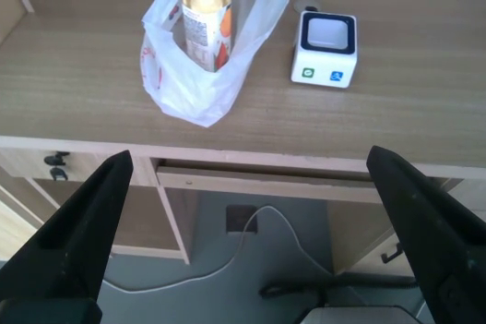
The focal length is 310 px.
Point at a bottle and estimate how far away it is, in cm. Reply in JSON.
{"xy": [205, 38], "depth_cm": 43.6}
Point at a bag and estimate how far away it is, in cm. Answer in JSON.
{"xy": [193, 92], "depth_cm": 37.1}
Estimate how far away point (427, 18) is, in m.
0.632
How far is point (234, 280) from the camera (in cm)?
101.8
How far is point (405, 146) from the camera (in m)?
0.444
